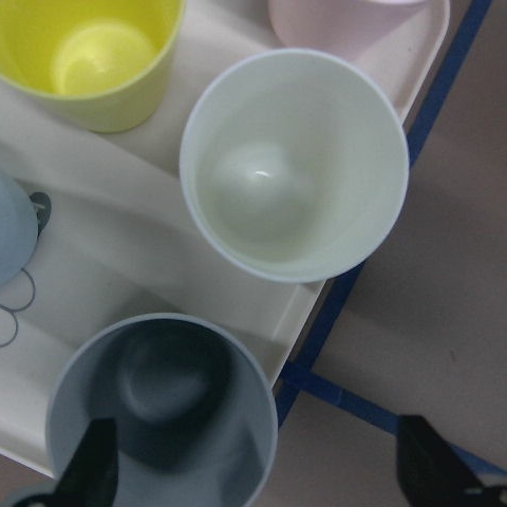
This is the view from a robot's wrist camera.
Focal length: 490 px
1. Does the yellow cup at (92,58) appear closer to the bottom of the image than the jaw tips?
no
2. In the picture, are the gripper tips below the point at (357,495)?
no
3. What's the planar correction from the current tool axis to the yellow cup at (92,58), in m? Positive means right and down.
[-0.073, -0.143]
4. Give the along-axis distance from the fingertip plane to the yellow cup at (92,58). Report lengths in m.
0.092
